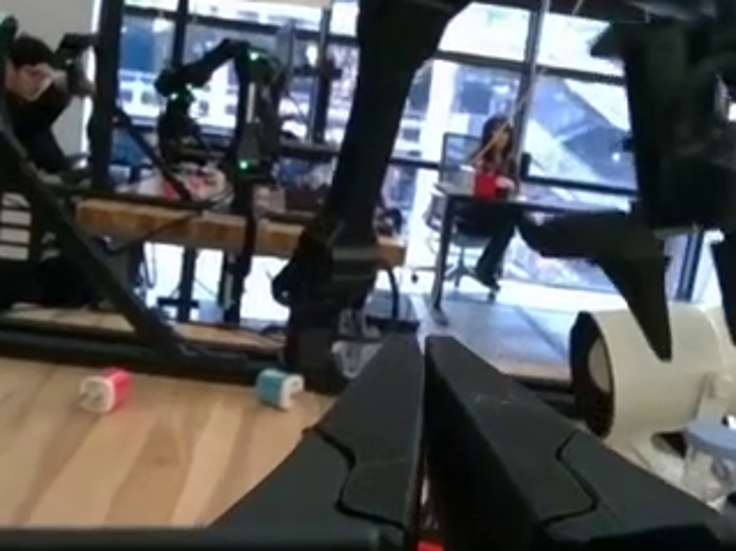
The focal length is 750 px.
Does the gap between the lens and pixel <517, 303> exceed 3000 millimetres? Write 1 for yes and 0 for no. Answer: 1
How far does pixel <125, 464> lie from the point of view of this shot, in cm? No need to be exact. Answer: About 56 centimetres from the camera.
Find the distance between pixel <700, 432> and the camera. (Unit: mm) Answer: About 517 millimetres from the camera.
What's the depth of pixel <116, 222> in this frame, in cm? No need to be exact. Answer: Pixel <116, 222> sits about 170 centimetres away.
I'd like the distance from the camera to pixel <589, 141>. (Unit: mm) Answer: The camera is 4450 millimetres from pixel <589, 141>.
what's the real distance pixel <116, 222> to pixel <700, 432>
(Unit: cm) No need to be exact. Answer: Straight line: 144 centimetres.
